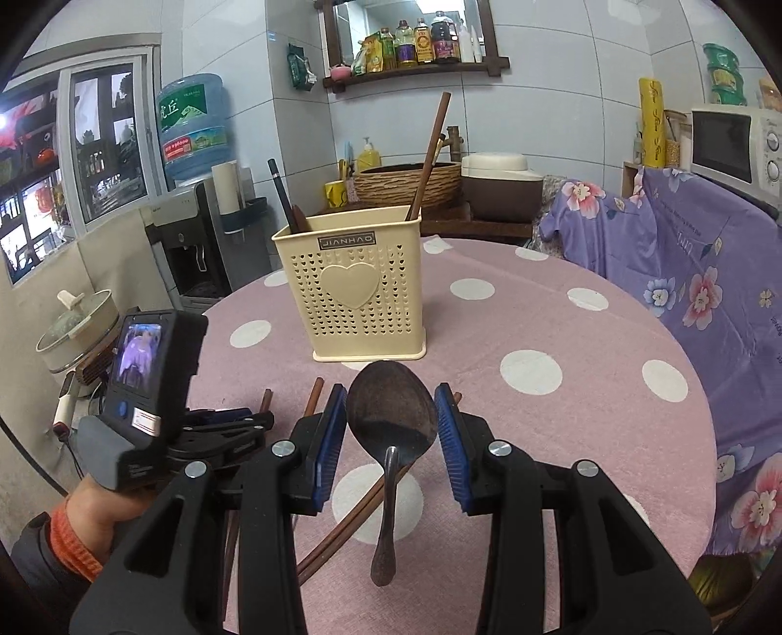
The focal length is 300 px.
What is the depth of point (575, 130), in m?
0.866
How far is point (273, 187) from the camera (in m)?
0.963
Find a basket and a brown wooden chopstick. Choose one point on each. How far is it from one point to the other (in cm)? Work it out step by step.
Basket: at (354, 272), depth ≈ 27.7 cm
Brown wooden chopstick: at (348, 525), depth ≈ 17.6 cm
Gap in the image plane ≈ 19.1 cm
Depth gap = 27.7 - 17.6 = 10.1 cm
Total distance = √(gap in the image plane² + depth gap²) = √(19.1² + 10.1²) = 21.6 cm
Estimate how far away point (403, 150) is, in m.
1.135
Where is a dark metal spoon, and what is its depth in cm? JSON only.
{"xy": [392, 415], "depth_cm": 11.2}
